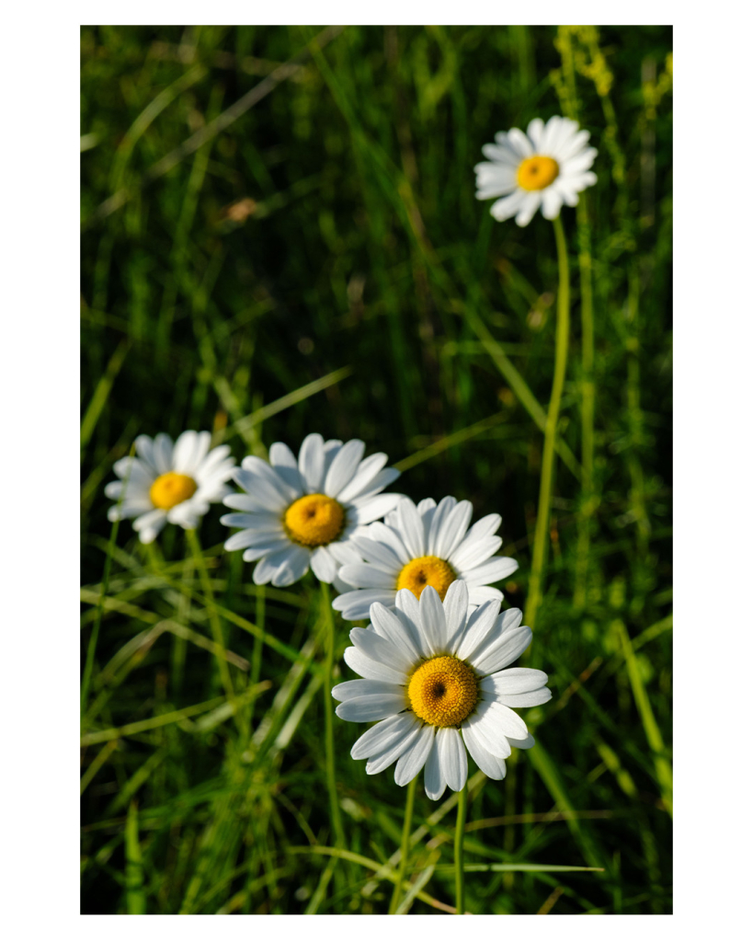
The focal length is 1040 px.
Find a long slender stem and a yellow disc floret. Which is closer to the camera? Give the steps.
Long slender stem: at (550, 429), depth ≈ 34.0 cm
Yellow disc floret: at (443, 692), depth ≈ 24.1 cm
Comparison: 24.1 < 34.0
Closer to the camera: yellow disc floret
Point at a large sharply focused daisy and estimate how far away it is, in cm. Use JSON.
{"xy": [439, 689], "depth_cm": 24.1}
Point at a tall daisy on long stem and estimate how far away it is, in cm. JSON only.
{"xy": [520, 196], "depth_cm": 34.8}
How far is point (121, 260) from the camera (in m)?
0.46
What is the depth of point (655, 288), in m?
0.41
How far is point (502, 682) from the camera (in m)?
0.24
